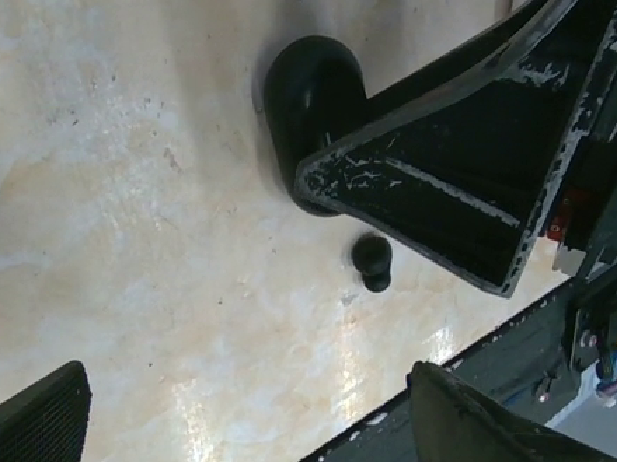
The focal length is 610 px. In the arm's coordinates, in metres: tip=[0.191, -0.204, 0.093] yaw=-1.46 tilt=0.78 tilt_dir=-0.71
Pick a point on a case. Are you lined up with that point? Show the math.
Case: at (317, 97)
Spot straight below the gripper: (111, 286)
Error right in the picture: about 0.067 m
Error up in the picture: about 0.062 m
Picture right, in the arm's axes = (cos(yaw), sin(yaw)) = (cos(-1.46), sin(-1.46)) = (0.111, -0.994)
Picture up, in the arm's axes = (-sin(yaw), cos(yaw)) = (0.994, 0.111)
Move = error right * picture right + error up * picture up = 0.067 * (0.111, -0.994) + 0.062 * (0.994, 0.111) = (0.069, -0.060) m
Goal = tip + move = (0.191, -0.204) + (0.069, -0.060) = (0.260, -0.264) m
Length of the move = sqrt(0.069^2 + (-0.060)^2) = 0.091 m
Lined up (within 0.02 m)? 0.091 >= 0.02, so no
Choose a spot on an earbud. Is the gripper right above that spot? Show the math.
Earbud: at (372, 261)
Spot straight below the gripper: (111, 286)
Error right in the picture: about 0.121 m
Error up in the picture: about -0.010 m (measured in the arm's xy plane; from this camera angle, the point appears above the landing spot)
Picture right, in the arm's axes = (cos(yaw), sin(yaw)) = (cos(-1.46), sin(-1.46)) = (0.111, -0.994)
Picture up, in the arm's axes = (-sin(yaw), cos(yaw)) = (0.994, 0.111)
Move = error right * picture right + error up * picture up = 0.121 * (0.111, -0.994) + (-0.010) * (0.994, 0.111) = (0.003, -0.121) m
Goal = tip + move = (0.191, -0.204) + (0.003, -0.121) = (0.194, -0.325) m
Length of the move = sqrt(0.003^2 + (-0.121)^2) = 0.121 m
Lined up (within 0.02 m)? 0.121 >= 0.02, so no
